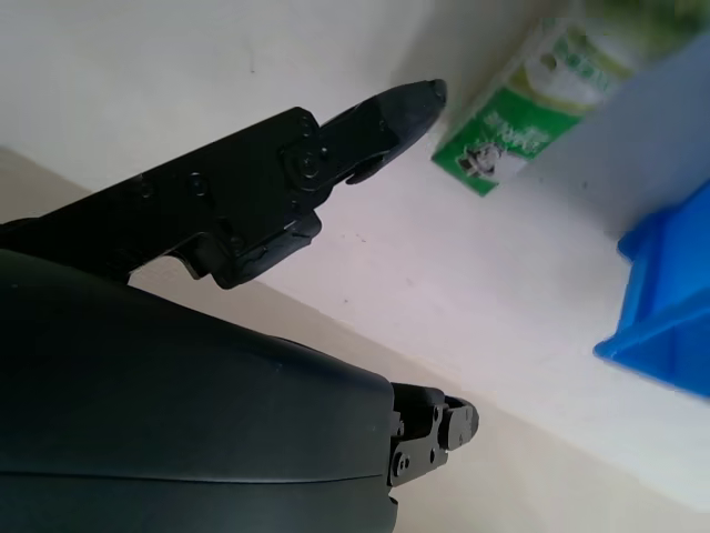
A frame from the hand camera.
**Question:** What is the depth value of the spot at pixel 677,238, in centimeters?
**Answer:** Roughly 20.0 cm

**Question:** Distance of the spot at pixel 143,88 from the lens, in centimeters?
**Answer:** Roughly 32.8 cm

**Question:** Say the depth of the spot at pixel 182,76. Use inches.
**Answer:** Roughly 11.7 in

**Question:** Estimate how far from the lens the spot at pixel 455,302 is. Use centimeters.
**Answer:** Roughly 39.8 cm

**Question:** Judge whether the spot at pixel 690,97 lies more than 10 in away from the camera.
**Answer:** No

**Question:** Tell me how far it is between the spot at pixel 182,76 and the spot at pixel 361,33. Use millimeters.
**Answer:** Roughly 151 mm

